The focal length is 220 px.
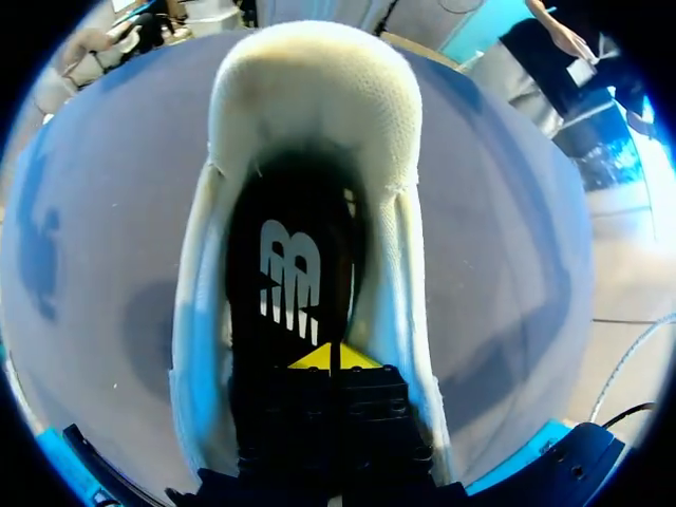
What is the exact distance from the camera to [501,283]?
0.588 feet

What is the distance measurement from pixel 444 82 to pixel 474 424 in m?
0.412

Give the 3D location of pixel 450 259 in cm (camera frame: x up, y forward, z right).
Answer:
(-0.1, 16.6, 9.3)

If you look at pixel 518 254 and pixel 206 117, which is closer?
pixel 206 117

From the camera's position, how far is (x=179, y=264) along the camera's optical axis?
12.4 centimetres

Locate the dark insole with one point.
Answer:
(245, 226)

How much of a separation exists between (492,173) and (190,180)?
0.940 feet

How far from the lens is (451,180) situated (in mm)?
174

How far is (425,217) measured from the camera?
16.4 centimetres

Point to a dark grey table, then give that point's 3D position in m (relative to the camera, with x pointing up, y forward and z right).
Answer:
[507,243], at (0.016, 0.186, 0.181)

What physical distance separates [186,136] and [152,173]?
1.57 inches

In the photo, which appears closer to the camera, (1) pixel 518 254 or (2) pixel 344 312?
(2) pixel 344 312

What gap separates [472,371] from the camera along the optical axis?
0.166m

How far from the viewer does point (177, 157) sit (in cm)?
12.7

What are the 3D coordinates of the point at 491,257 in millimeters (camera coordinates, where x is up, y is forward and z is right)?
(1, 178, 149)

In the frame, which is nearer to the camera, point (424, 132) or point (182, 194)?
point (182, 194)

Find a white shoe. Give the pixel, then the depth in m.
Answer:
[407, 286], 0.063 m

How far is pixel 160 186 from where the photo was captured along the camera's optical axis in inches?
4.84

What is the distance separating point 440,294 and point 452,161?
0.124 meters

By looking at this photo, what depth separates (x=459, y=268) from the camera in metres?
0.168
